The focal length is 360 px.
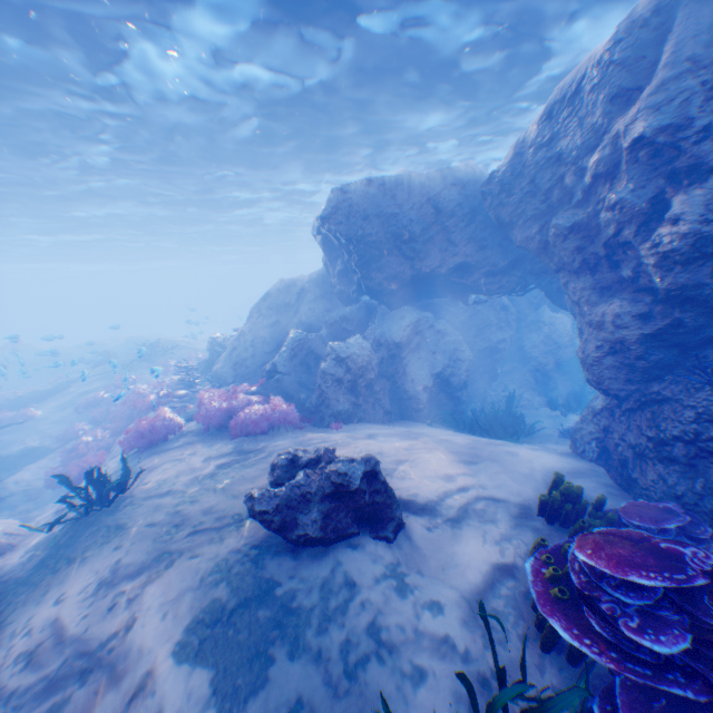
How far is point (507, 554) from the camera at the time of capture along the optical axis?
491cm

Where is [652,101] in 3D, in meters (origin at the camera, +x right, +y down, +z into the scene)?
(4.73, -4.07, 5.70)

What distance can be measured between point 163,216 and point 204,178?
10.3 meters

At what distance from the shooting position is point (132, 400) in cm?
1538

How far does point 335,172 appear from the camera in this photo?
21.4 meters

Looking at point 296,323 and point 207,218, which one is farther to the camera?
point 207,218

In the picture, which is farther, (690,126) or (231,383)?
(231,383)

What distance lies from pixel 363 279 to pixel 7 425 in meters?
16.6

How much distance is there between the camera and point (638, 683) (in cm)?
329

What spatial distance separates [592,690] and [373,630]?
2.28 m

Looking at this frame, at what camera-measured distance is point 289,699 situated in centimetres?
337

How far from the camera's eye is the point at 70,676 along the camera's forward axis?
377 cm

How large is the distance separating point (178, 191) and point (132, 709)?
25637 millimetres

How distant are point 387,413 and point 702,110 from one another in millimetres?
8932

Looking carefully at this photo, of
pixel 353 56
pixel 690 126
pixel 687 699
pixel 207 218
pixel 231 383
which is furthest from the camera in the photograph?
pixel 207 218

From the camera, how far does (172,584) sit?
14.6ft

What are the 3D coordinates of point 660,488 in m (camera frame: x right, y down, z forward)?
(4.96, 2.16, 5.83)

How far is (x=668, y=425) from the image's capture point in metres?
5.96

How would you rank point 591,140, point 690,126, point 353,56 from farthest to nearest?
1. point 353,56
2. point 591,140
3. point 690,126

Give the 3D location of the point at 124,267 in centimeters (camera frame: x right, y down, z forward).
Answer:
(-3871, -1476, 5941)

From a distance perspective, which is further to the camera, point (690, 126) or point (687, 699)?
point (690, 126)

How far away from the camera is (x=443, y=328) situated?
12516 mm

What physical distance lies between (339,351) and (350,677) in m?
7.49
